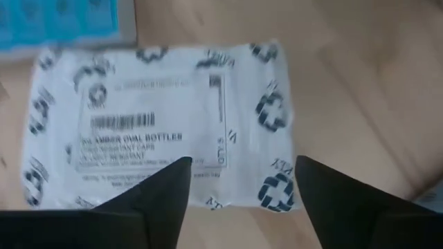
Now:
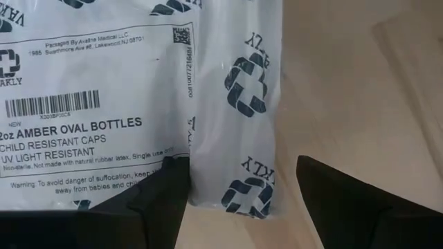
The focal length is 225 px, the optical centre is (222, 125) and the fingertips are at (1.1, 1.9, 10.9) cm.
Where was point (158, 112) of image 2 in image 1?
[194, 130]
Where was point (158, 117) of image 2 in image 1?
[194, 134]
